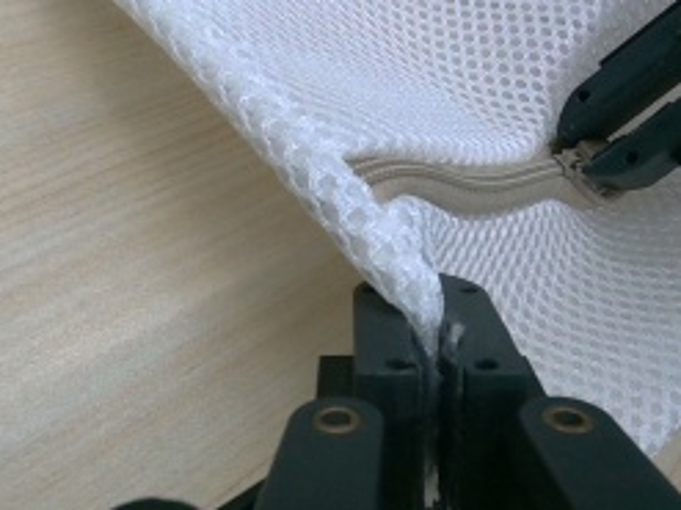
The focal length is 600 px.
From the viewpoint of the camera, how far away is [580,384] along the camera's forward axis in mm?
119

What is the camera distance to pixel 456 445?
0.077 m

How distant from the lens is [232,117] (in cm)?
10.1

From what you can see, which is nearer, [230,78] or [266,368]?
[230,78]

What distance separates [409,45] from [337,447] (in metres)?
0.136

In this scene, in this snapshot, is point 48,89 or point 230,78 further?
point 48,89

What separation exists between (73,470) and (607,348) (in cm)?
10.9

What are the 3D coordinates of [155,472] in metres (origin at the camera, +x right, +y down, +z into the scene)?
(-0.034, 0.040, 0.110)

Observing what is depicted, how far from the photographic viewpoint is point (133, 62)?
146 millimetres

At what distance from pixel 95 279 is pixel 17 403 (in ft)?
0.089

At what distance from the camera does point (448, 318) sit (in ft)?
0.287

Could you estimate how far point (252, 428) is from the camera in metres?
0.119

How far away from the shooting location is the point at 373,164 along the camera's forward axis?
0.382 feet

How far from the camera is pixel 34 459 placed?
0.105 m

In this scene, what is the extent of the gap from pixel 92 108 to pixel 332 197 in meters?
0.074

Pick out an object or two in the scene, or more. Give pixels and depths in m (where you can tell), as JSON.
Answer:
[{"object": "mesh", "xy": [409, 266]}, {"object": "beige zipper", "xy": [459, 183], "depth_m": 0.134}]

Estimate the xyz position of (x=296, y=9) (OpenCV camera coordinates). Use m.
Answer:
(-0.012, -0.065, 0.163)

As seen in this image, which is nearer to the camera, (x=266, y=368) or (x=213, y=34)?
(x=213, y=34)
